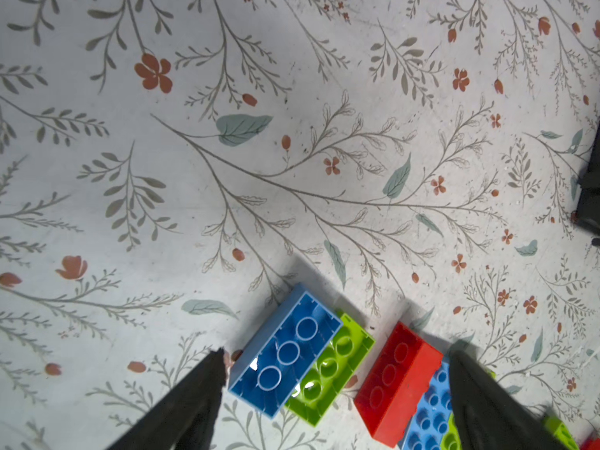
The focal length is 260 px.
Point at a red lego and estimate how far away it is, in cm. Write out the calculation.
Position in the image: (395, 384)
Edge pixels: (370, 371), (420, 398)
Apparent size = √((420 - 370)² + (398 - 371)²) = 57 px
Real size ≈ 3.7 cm
Distance from the camera = focal length × real size / apparent size = 260 × 3.7 / 57 = 16.9 cm
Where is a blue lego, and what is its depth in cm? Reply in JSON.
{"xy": [286, 345], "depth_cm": 15.4}
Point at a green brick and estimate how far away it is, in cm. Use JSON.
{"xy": [328, 376], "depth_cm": 16.8}
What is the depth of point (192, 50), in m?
0.146
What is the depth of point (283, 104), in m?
0.163
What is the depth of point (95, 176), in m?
0.136
